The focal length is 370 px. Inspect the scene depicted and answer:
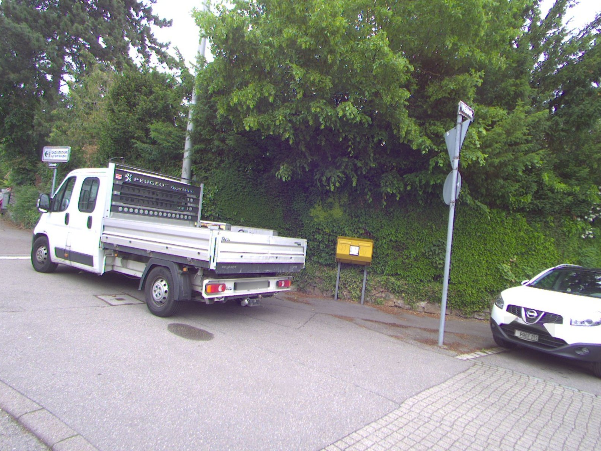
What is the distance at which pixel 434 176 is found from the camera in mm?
7603

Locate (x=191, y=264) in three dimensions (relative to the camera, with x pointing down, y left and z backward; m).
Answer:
(0.52, 1.50, -5.15)

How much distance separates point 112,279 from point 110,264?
4.53ft

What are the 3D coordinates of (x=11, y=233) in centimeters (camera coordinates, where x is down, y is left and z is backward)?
(28, 1028, -1372)

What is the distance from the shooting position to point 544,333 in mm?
5298

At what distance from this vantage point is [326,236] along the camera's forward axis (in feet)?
29.9

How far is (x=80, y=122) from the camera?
44.9 feet

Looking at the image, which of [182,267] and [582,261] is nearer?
[182,267]

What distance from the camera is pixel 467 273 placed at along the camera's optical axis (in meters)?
8.68

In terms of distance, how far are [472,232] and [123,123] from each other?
9693 mm

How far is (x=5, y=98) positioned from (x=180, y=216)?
16247 mm

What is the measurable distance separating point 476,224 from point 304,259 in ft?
15.3

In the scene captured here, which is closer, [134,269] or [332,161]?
[134,269]

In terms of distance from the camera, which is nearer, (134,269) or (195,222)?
(134,269)

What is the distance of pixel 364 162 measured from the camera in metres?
7.83

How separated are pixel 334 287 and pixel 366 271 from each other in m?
0.87

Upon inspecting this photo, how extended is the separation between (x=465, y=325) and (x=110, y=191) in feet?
24.9

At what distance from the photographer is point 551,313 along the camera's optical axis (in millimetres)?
5283

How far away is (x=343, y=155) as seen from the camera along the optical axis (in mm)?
8599

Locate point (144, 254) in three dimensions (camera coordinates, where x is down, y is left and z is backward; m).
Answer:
(0.42, 2.38, -5.77)

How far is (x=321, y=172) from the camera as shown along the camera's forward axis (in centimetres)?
806

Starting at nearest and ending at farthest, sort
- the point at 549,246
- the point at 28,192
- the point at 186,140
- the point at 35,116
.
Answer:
1. the point at 549,246
2. the point at 186,140
3. the point at 28,192
4. the point at 35,116

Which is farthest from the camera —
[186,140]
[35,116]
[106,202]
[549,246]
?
[35,116]
